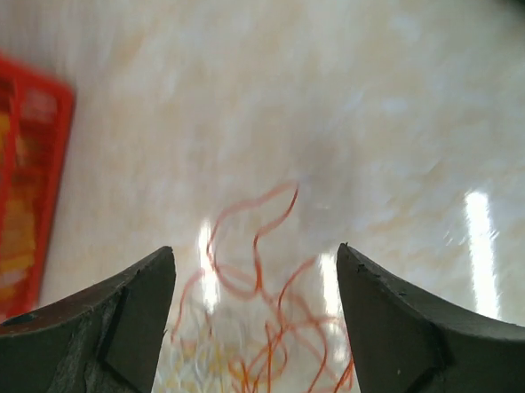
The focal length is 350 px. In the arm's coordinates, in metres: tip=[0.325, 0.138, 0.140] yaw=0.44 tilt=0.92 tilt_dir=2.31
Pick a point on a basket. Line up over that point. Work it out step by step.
Basket: at (26, 106)
Spot straight below the gripper: (317, 230)
Offset right in the picture ~ -0.244 m
Offset up in the picture ~ 0.104 m
Picture right, in the arm's axes = (cos(yaw), sin(yaw)) = (cos(0.44), sin(0.44)) = (0.905, 0.426)
Picture up, in the arm's axes = (-sin(yaw), cos(yaw)) = (-0.426, 0.905)
Move = offset right * picture right + offset up * picture up = -0.244 * (0.905, 0.426) + 0.104 * (-0.426, 0.905) = (-0.265, -0.010) m
New position = tip + move = (0.325, 0.138) + (-0.265, -0.010) = (0.060, 0.128) m
Length of the move = sqrt((-0.265)**2 + (-0.010)**2) = 0.265 m
Lined up before moving (within 0.02 m)? 0.265 >= 0.02, so no
